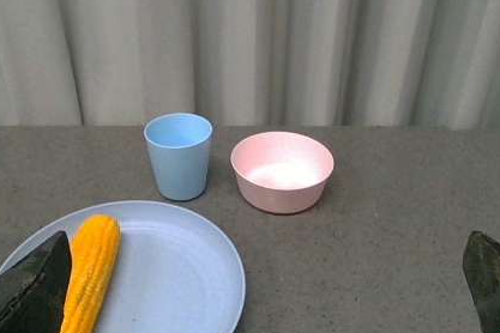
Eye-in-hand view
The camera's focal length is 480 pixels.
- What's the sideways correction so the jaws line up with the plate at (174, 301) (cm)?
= 4.9 left
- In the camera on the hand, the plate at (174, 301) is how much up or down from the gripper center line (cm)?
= 27.3 down
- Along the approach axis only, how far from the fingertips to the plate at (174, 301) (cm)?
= 22.1
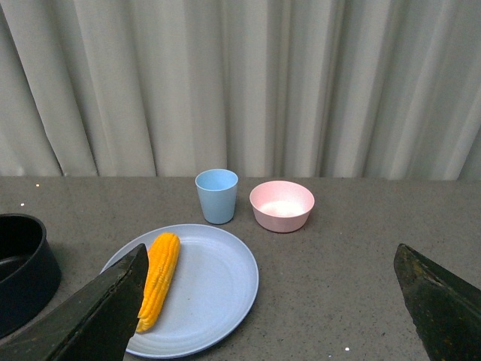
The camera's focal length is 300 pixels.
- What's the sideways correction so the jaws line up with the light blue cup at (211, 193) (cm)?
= 5.9 left
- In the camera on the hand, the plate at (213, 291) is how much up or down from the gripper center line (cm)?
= 27.3 down
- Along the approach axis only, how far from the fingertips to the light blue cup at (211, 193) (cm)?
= 35.9
